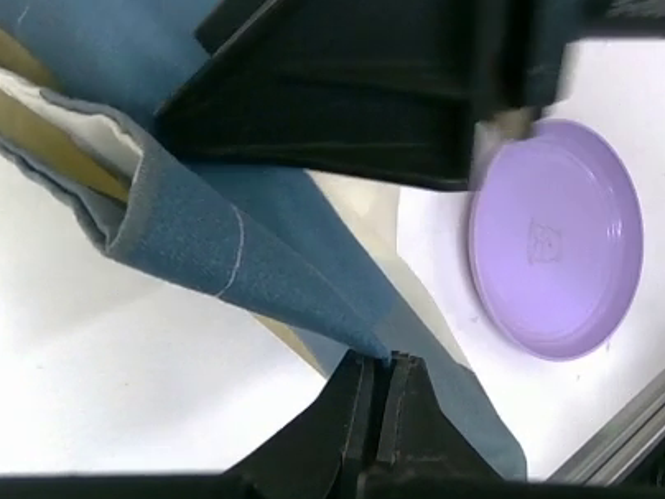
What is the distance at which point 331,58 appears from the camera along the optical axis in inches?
6.03

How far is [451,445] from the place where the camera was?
0.290ft

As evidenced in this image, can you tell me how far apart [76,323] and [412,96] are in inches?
10.97

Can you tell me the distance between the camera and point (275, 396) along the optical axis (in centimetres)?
42.4

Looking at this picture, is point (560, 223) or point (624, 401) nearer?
point (560, 223)

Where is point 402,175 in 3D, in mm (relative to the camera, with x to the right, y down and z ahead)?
(18, -18, 163)

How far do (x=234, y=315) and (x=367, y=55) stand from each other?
283mm

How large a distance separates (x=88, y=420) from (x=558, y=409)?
37.9 cm

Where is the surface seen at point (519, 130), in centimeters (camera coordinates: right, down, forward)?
(4.9, -3.1, 16.8)

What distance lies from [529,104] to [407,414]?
90 mm

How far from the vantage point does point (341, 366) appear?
13.3cm

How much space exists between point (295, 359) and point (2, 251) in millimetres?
179

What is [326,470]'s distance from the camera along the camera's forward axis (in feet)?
0.264

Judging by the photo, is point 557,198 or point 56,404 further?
point 557,198

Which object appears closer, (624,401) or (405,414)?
(405,414)

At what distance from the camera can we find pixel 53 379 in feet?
1.197

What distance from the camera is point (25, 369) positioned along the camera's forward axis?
0.359 meters

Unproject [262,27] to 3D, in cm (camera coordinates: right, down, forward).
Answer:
(-1.5, -4.9, 15.1)

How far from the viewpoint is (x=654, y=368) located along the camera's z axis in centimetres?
60.5

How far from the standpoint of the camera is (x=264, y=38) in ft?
0.499

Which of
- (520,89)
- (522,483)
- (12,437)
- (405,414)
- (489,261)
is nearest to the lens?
(522,483)

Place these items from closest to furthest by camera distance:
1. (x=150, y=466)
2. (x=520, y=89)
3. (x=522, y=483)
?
1. (x=522, y=483)
2. (x=520, y=89)
3. (x=150, y=466)

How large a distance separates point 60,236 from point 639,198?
50.0 cm
